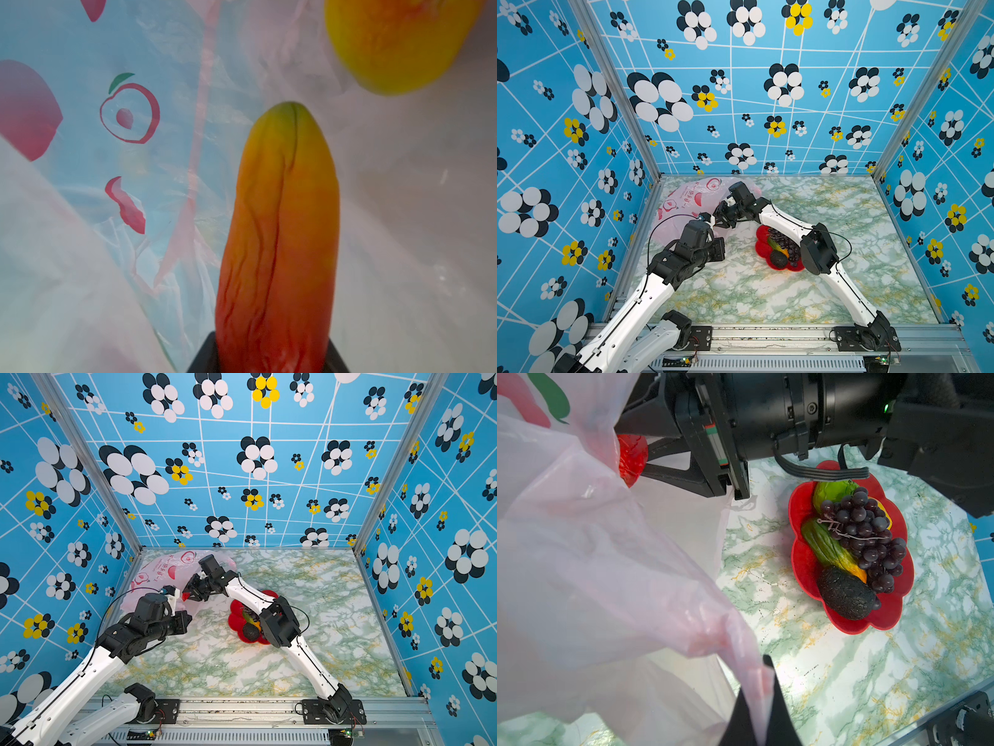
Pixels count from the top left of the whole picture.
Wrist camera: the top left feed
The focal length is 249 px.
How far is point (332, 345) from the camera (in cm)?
7.9
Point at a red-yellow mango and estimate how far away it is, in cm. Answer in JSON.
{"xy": [281, 235], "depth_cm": 7.7}
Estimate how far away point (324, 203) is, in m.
0.078
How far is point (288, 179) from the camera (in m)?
0.079
